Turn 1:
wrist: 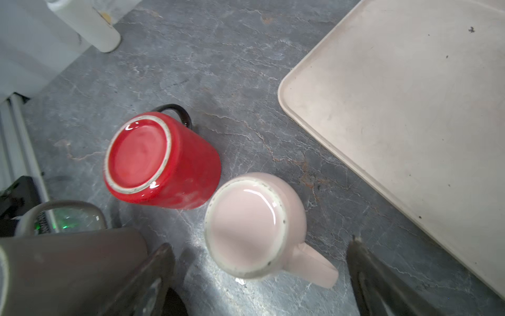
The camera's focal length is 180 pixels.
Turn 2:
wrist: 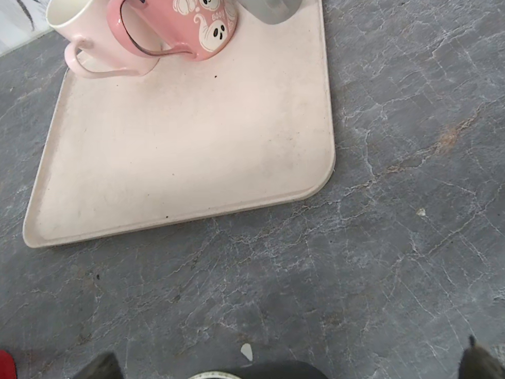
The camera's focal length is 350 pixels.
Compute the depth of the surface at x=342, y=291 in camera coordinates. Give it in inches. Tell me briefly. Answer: Estimated at 9.9 inches.
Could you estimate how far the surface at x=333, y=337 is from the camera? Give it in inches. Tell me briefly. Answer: 9.7 inches.
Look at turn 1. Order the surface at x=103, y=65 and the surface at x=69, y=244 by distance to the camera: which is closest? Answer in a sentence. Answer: The surface at x=69, y=244 is in front.
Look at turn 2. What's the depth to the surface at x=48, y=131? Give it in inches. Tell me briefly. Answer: Looks like 20.5 inches.
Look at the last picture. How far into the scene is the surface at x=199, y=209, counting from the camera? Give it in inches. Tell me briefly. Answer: Somewhere near 13.3 inches.
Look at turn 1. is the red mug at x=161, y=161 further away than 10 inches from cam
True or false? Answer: false
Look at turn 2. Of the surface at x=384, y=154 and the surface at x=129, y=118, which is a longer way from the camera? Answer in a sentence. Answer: The surface at x=129, y=118 lies farther out.
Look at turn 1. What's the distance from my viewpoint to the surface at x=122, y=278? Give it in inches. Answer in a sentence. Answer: I'd say 7.3 inches.
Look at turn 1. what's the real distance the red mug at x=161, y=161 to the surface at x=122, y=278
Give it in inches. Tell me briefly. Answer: Roughly 5.3 inches.
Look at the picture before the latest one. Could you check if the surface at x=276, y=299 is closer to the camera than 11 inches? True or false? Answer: true
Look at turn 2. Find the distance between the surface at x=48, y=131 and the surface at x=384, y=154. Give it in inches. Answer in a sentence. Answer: It comes to 18.3 inches.
